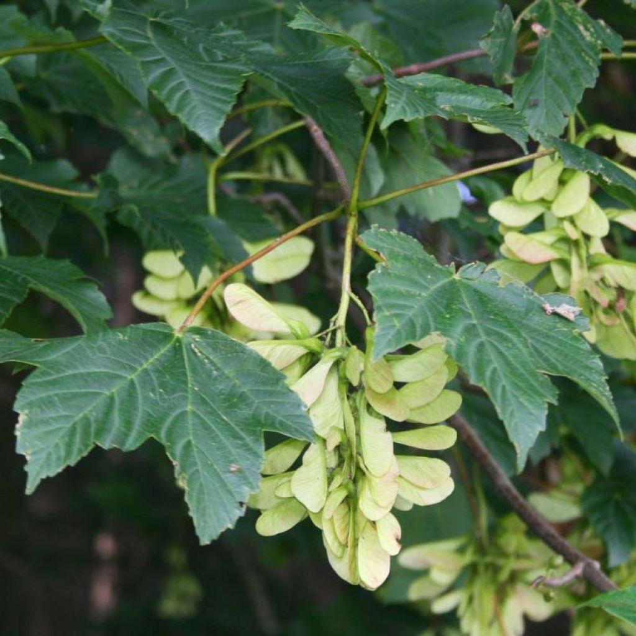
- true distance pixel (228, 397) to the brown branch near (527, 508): 23 cm.
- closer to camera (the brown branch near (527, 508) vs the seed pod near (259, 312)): The seed pod.
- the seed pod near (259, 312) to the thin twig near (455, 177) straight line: 11 cm.
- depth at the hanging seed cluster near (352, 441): 50 cm.
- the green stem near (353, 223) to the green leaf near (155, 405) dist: 11 cm.
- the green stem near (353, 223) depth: 55 cm.
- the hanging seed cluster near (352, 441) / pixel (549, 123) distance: 17 cm.
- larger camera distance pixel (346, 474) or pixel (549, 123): Pixel (549, 123).
